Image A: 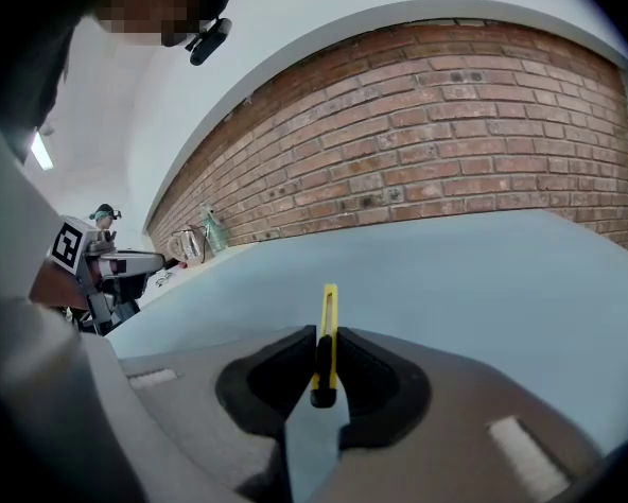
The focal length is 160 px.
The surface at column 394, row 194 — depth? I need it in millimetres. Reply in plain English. 466 mm from the camera.
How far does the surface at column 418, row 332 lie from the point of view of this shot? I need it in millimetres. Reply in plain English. It's 127 mm away.
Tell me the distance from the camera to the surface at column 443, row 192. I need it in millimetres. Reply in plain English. Its depth is about 390 mm.
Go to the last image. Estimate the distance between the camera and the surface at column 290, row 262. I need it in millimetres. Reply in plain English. 421 mm, roughly.
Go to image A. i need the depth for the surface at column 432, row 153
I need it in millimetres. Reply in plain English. Maybe 364 mm.
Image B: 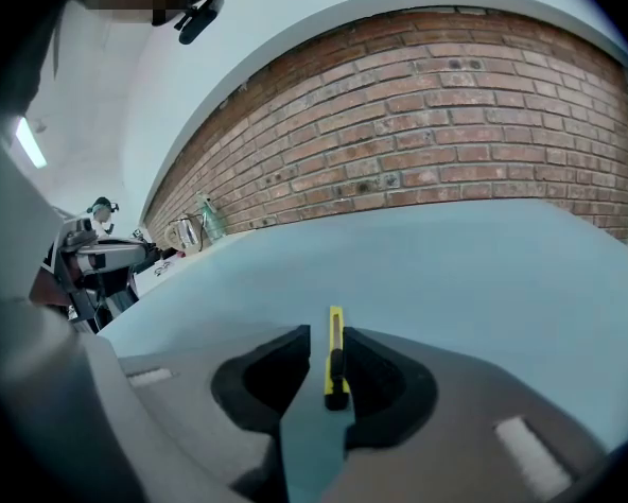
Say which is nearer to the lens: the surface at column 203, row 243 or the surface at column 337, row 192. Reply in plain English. Should be the surface at column 337, row 192.
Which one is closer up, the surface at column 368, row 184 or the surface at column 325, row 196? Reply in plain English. the surface at column 368, row 184
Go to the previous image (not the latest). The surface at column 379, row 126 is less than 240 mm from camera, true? nope
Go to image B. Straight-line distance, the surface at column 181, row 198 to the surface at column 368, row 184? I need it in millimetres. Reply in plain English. Roughly 1439 mm in a straight line.
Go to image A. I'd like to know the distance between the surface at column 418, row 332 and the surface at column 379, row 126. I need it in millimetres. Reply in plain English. Around 549 mm.
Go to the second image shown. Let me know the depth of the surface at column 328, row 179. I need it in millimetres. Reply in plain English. Depth: 554 mm.
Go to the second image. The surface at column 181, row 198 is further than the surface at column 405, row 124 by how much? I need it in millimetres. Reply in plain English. Estimated 750 mm.
